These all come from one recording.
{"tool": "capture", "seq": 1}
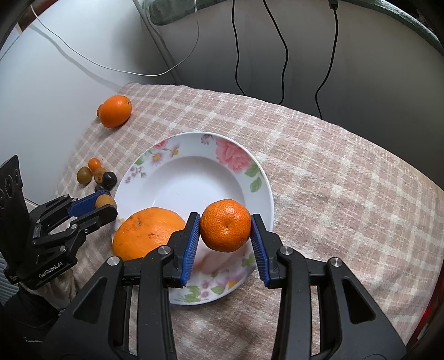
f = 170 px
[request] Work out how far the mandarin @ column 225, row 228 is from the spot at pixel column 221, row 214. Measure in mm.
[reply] 10 mm
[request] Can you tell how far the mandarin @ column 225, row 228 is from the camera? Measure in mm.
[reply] 103 mm
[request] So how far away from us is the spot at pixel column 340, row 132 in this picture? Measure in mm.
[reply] 182 mm
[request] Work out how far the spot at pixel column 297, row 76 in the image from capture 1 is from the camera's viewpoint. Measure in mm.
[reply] 277 mm
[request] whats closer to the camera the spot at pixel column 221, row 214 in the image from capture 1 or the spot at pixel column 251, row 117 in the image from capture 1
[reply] the spot at pixel column 221, row 214 in the image from capture 1
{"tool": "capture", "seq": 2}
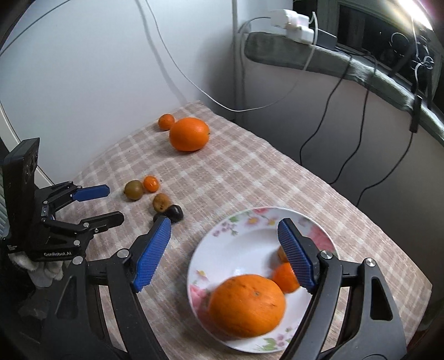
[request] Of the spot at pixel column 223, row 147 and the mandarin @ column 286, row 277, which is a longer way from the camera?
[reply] the spot at pixel column 223, row 147
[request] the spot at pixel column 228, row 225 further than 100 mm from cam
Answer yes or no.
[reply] yes
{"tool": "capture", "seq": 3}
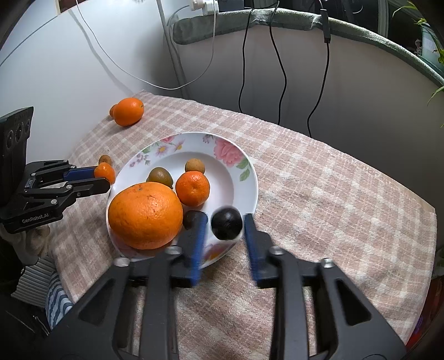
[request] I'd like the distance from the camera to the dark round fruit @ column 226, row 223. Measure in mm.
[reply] 112 mm
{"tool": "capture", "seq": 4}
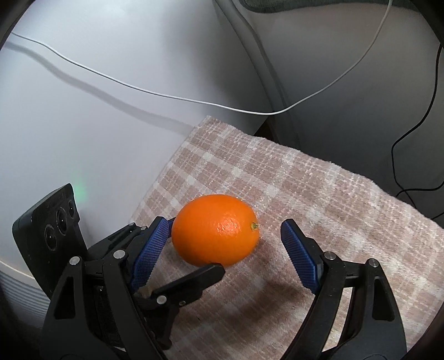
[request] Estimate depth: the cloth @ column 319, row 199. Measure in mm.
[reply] 128 mm
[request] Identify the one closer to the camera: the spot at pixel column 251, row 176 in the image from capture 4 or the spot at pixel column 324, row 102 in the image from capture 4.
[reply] the spot at pixel column 251, row 176 in the image from capture 4
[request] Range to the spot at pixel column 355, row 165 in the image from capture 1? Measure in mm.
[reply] 159 mm
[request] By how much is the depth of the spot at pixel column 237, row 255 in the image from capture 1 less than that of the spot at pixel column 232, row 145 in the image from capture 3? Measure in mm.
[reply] 67 mm
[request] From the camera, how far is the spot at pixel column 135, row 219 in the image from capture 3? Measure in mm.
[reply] 118 mm
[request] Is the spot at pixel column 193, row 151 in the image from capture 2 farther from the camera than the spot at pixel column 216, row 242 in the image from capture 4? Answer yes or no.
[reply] yes
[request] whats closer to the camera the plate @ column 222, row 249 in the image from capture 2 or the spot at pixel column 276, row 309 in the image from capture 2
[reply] the spot at pixel column 276, row 309 in the image from capture 2
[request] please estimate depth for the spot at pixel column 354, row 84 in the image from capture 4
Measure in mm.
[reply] 159 mm
